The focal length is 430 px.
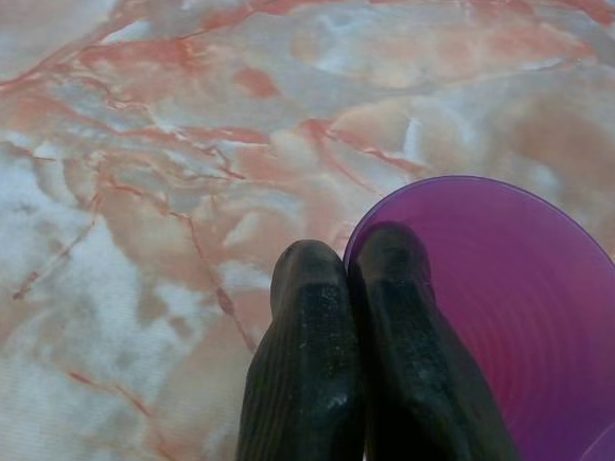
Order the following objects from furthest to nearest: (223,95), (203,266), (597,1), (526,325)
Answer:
(597,1) > (223,95) > (203,266) > (526,325)

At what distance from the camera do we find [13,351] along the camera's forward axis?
166 millimetres

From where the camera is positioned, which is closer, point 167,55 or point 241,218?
point 241,218

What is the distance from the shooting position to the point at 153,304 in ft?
0.591

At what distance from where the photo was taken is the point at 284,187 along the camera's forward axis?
215mm

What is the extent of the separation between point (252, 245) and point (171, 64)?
0.126 m

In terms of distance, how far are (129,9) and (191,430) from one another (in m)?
0.246

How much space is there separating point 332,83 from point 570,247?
17.8 centimetres

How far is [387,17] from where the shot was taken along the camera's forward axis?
0.957ft

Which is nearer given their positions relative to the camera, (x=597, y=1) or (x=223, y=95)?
(x=223, y=95)

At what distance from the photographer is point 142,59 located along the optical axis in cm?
24.8

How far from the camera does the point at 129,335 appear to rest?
6.81 inches

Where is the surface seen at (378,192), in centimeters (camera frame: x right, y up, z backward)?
(3.6, 1.9, -22.0)

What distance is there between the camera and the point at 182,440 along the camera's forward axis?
0.515 ft

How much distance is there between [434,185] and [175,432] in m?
0.126

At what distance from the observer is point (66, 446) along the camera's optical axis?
152 mm

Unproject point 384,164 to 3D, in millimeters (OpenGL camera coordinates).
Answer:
(41, 34, -229)

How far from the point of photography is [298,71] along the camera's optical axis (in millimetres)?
257

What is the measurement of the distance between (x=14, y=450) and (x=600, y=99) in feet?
1.162

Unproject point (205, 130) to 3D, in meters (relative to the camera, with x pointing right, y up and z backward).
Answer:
(-0.053, 0.052, -0.228)

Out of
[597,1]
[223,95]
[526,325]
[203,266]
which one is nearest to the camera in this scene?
[526,325]

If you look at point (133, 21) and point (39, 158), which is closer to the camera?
point (39, 158)

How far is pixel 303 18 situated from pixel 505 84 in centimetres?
13.5
